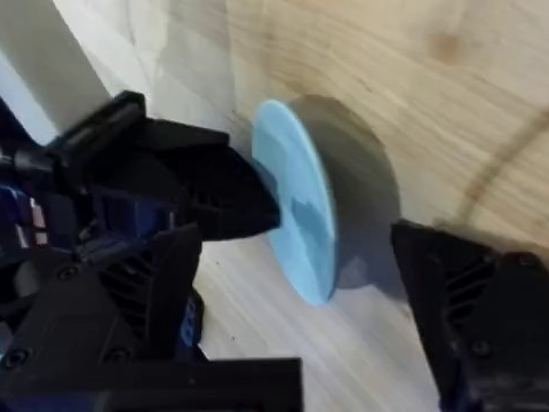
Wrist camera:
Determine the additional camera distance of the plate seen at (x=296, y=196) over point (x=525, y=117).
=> 87 mm
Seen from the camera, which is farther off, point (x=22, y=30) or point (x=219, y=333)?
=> point (x=219, y=333)
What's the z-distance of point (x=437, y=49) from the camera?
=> 169 mm
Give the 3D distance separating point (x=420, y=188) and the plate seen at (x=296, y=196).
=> 70 mm
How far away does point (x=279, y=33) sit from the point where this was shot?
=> 240 mm
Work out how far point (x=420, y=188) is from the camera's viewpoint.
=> 191 mm
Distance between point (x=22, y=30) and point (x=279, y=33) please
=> 135 mm
